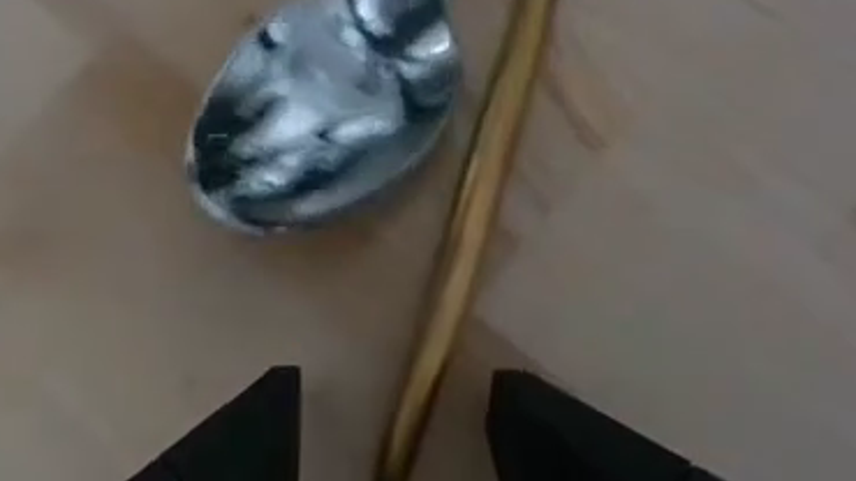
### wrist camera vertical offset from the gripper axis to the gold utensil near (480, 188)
29 millimeters up

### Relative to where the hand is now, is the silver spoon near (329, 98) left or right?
left

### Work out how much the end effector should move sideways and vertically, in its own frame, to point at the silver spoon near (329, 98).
12 millimeters left / 43 millimeters up

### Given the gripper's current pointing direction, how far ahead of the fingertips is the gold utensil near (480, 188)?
17 millimeters

